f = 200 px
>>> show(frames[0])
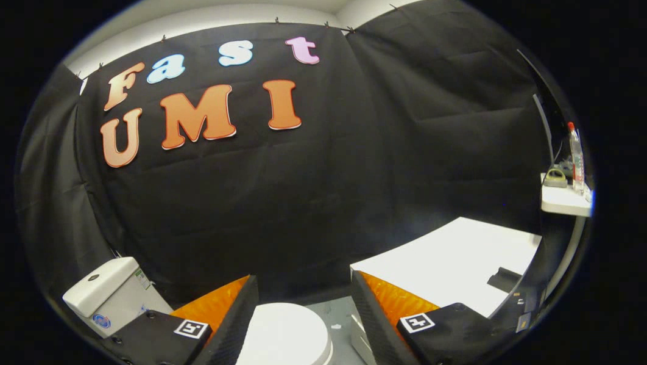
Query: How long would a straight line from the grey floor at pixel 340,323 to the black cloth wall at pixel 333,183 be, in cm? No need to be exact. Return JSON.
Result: {"estimate_cm": 91}
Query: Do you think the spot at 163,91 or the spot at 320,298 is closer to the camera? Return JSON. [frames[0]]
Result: {"estimate": "spot at 163,91"}
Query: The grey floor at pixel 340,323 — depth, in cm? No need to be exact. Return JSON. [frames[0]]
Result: {"estimate_cm": 81}
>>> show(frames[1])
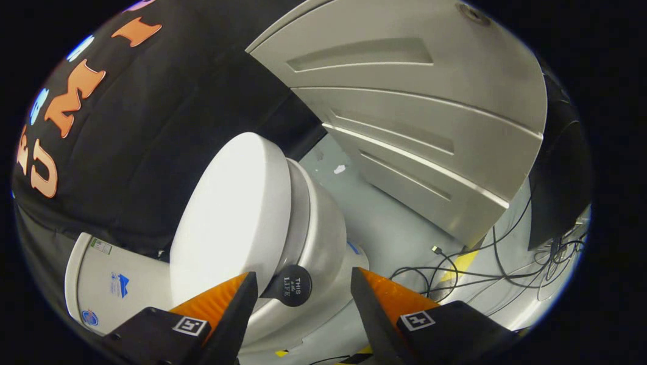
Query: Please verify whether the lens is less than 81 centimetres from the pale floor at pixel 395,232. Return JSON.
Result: {"estimate": true}
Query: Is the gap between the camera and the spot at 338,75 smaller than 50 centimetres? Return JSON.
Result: {"estimate": true}
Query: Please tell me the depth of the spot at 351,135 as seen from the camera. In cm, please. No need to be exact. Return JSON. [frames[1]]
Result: {"estimate_cm": 38}
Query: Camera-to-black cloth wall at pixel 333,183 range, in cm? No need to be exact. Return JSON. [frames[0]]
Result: {"estimate_cm": 112}
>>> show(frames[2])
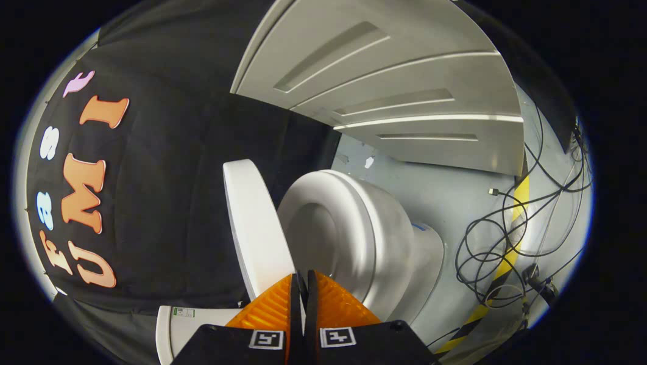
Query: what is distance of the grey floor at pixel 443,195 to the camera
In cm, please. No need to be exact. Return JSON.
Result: {"estimate_cm": 48}
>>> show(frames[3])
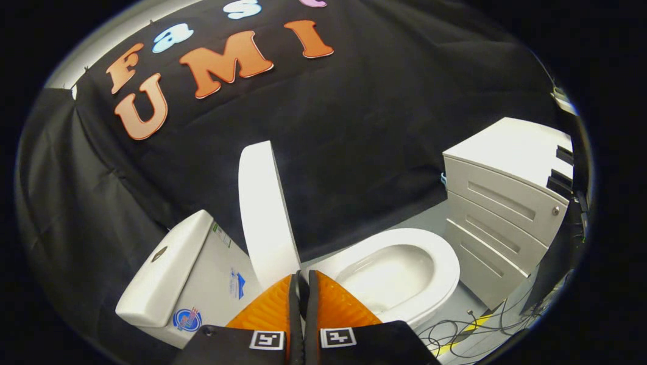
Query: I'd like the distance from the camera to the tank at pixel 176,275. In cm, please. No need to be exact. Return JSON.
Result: {"estimate_cm": 21}
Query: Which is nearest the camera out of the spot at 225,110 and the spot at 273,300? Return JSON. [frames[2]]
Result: {"estimate": "spot at 273,300"}
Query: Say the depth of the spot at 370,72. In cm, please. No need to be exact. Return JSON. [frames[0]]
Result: {"estimate_cm": 113}
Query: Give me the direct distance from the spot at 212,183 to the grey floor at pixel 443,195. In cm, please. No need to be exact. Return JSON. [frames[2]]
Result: {"estimate_cm": 94}
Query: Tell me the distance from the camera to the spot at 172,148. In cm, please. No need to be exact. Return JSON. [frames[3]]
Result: {"estimate_cm": 76}
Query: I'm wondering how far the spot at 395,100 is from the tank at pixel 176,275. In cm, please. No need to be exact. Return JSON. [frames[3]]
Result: {"estimate_cm": 125}
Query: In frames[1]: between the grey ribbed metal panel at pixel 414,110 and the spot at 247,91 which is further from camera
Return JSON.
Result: {"estimate": "spot at 247,91"}
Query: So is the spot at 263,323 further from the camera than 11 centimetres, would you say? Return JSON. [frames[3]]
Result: {"estimate": false}
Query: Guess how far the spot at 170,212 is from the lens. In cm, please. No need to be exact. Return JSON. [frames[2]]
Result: {"estimate_cm": 74}
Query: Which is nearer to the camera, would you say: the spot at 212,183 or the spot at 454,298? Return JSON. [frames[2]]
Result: {"estimate": "spot at 454,298"}
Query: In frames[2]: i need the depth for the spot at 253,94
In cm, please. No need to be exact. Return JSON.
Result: {"estimate_cm": 35}
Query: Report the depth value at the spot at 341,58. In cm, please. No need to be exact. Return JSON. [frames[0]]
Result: {"estimate_cm": 116}
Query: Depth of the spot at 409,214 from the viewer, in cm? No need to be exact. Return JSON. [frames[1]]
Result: {"estimate_cm": 50}
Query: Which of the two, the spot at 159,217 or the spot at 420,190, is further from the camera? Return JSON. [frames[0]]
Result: {"estimate": "spot at 420,190"}
